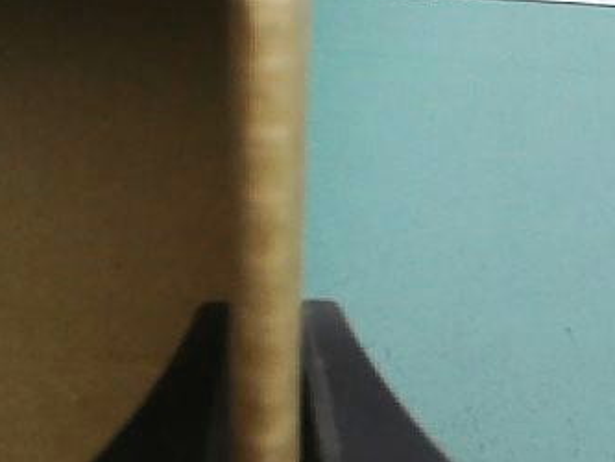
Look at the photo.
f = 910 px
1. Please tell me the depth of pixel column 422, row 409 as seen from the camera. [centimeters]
~43.1 centimeters.
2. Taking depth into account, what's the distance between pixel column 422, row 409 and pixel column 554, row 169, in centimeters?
~15.2 centimeters.
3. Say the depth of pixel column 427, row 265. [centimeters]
~46.7 centimeters.
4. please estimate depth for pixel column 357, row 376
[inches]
~4.0 inches.
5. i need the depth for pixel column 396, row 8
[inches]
~22.0 inches.
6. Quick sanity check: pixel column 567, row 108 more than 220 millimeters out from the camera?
Yes.
